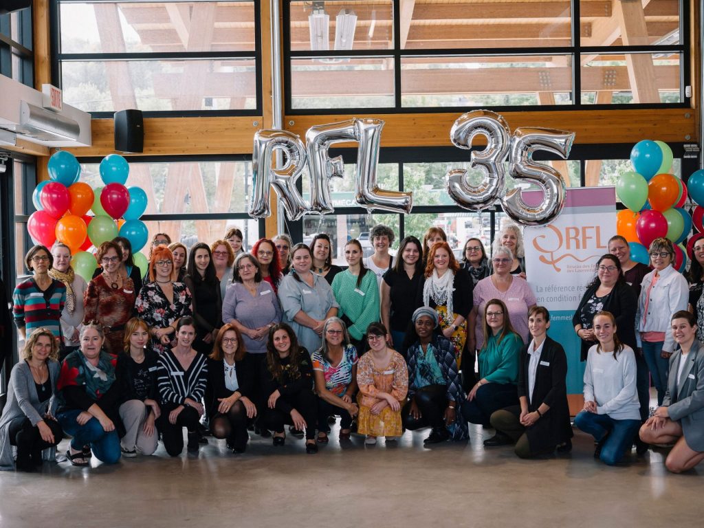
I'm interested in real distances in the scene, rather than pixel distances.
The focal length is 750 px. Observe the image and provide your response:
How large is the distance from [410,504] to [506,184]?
17.5 ft

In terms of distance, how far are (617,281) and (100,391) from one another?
3.64 meters

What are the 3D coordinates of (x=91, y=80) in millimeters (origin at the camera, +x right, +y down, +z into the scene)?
(-3044, -2138, 8742)

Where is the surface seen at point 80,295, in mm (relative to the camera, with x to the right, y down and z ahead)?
(-2010, 231, 5539)

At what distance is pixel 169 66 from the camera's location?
8789 mm

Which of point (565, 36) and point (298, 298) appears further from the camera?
point (565, 36)

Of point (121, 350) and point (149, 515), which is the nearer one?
point (149, 515)

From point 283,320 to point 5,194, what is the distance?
366 centimetres

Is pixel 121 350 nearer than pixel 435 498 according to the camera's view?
No

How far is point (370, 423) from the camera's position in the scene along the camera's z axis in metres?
5.22

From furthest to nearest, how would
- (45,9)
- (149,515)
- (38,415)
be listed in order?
(45,9)
(38,415)
(149,515)

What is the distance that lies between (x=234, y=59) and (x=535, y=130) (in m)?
4.58

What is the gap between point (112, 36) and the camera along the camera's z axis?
8789mm

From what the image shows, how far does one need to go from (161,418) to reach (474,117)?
9.90ft

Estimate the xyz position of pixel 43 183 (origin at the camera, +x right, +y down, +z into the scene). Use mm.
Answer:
(-2821, -739, 6855)

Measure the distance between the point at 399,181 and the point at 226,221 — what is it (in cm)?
208

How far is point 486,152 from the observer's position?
17.6 ft

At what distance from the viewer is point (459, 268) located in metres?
5.58

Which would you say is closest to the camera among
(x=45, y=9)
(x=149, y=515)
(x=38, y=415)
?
(x=149, y=515)

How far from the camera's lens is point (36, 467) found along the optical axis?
4.82 meters

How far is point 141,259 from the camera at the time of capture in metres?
7.31

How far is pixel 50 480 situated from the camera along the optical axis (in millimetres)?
4566

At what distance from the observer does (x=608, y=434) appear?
4.88 m
